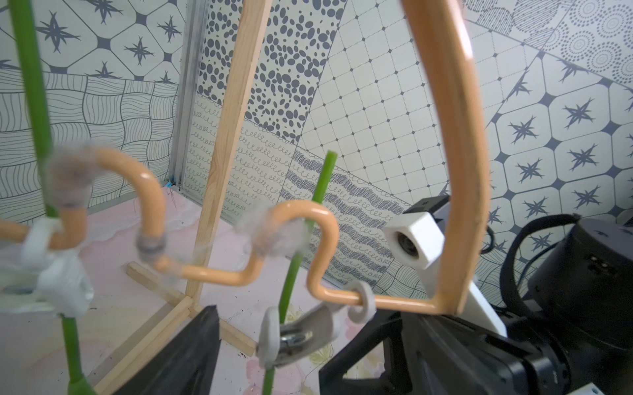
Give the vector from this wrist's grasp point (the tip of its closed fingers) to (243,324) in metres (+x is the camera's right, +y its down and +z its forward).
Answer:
(-0.130, 0.184, 0.324)

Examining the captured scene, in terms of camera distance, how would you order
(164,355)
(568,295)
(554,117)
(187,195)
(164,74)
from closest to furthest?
(164,355)
(568,295)
(554,117)
(164,74)
(187,195)

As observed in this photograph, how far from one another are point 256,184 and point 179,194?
22.3 centimetres

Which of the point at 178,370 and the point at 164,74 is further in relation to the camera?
the point at 164,74

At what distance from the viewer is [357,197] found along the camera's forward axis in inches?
22.46

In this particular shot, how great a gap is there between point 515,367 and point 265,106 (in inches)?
22.90

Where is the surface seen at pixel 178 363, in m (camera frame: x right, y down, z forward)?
(-0.041, 0.049, 0.068)

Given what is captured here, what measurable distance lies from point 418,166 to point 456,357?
19.37 inches

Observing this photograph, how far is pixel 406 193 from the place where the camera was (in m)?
0.531

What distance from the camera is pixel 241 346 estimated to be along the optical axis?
379 millimetres

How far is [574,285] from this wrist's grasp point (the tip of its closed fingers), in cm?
17.2

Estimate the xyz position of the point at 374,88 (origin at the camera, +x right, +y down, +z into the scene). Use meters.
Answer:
(0.134, -0.210, 0.479)

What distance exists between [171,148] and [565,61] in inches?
35.51

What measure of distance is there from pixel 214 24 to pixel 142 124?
11.48 inches

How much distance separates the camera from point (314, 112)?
21.00 inches

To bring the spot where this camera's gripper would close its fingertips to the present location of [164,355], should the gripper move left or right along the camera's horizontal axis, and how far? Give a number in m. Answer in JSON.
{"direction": "left", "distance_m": 0.045}

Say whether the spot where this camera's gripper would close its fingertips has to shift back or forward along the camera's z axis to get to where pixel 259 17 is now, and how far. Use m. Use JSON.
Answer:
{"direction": "forward", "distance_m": 0.120}

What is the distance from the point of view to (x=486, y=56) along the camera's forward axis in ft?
1.334

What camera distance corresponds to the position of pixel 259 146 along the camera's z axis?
60.9cm

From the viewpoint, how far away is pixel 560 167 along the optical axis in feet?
1.418

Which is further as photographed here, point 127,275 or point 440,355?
point 127,275

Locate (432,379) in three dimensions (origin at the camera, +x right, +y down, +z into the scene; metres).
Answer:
(0.043, 0.062, 0.079)

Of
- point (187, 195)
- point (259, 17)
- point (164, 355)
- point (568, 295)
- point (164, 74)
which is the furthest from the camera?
point (187, 195)

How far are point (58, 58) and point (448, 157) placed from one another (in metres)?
0.574

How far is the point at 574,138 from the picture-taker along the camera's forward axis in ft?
1.349

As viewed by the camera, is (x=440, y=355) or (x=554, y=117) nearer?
(x=440, y=355)

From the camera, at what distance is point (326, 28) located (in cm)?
46.9
